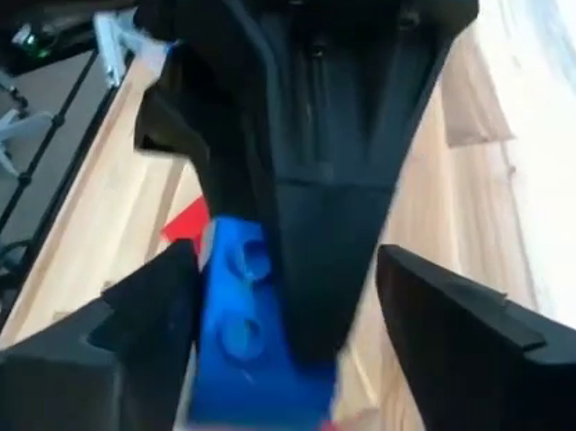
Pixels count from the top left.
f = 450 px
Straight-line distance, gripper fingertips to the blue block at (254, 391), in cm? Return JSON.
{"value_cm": 3.2}
